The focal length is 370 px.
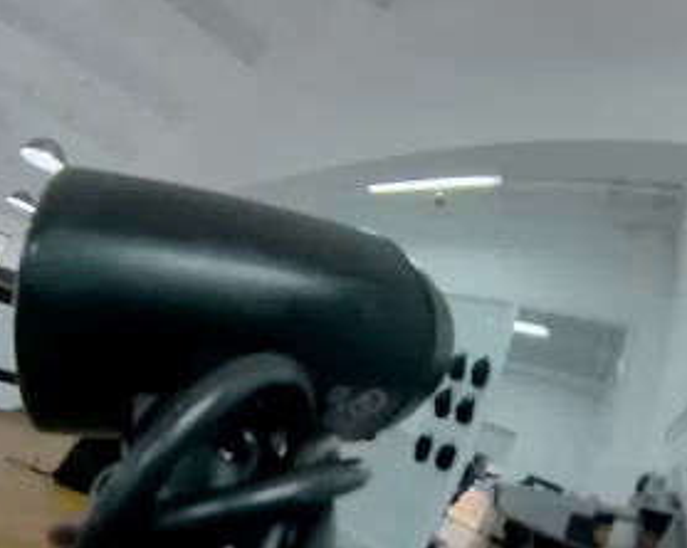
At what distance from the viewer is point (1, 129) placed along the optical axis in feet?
12.864

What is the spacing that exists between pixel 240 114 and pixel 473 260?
261.0 centimetres

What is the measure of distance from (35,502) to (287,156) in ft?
8.107

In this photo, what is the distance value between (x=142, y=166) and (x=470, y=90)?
425.8 centimetres

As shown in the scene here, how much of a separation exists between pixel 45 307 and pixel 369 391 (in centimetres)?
9.4

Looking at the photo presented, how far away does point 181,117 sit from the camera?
433.9 centimetres

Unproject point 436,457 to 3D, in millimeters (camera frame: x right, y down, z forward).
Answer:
(1000, 1729, 3530)

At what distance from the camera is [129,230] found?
88 mm

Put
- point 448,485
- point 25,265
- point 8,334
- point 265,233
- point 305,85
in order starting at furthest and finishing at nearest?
point 448,485
point 305,85
point 8,334
point 265,233
point 25,265

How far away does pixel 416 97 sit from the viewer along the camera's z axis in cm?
200.1

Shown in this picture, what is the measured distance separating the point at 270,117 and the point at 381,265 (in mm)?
3129

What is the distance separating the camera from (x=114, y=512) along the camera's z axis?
0.052m

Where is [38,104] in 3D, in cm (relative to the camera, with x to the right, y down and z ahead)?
(-366.1, -252.4, 378.2)

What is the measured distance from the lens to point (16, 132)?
4028mm

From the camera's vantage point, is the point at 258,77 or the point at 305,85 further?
the point at 258,77

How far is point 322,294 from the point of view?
0.108 metres

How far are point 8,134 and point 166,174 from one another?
2941mm

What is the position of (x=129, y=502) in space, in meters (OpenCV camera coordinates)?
(-0.039, 0.044, 0.054)

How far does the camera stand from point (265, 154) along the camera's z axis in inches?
107.98

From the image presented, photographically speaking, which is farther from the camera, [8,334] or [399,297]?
[8,334]

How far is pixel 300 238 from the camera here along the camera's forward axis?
0.114m

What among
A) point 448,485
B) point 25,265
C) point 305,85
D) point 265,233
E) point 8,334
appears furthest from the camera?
point 448,485

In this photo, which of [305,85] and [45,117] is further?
[45,117]
